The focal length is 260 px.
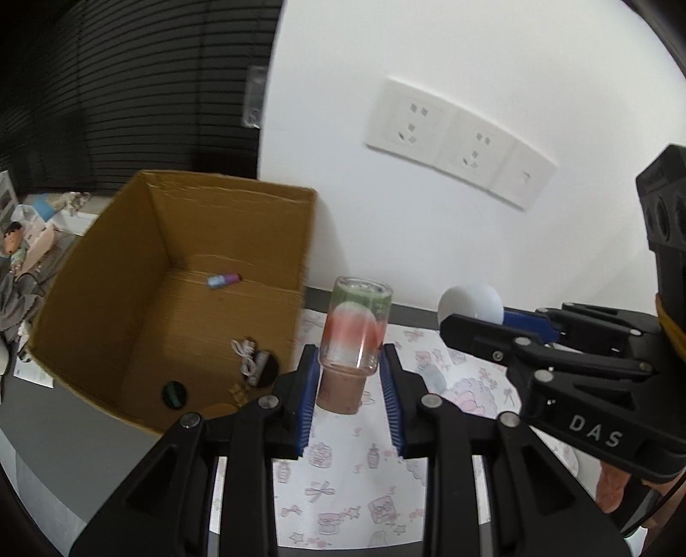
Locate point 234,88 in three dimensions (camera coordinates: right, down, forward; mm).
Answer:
(-141, -253, 245)

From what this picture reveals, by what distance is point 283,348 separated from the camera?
38.8cm

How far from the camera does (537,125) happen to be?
0.208 metres

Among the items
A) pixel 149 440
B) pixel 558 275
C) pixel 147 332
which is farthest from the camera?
pixel 558 275

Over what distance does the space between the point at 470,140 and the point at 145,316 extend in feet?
1.768

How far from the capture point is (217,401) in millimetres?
312

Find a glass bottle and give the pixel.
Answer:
[355, 337]

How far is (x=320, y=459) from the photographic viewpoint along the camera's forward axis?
309mm

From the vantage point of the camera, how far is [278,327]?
40.9 cm

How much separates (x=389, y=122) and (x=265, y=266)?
28.6cm

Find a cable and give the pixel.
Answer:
(244, 356)

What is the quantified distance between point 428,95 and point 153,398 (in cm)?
52.4

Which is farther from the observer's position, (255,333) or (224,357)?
(255,333)

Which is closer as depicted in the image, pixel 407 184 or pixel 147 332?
pixel 407 184

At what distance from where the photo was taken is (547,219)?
31.2 centimetres

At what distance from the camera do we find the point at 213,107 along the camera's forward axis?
0.264m

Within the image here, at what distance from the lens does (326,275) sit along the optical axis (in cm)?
45.7

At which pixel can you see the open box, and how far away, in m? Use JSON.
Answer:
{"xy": [223, 257], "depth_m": 0.406}

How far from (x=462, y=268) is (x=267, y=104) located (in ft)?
1.247

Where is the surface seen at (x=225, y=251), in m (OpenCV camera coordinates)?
(-0.193, -0.056, 0.395)
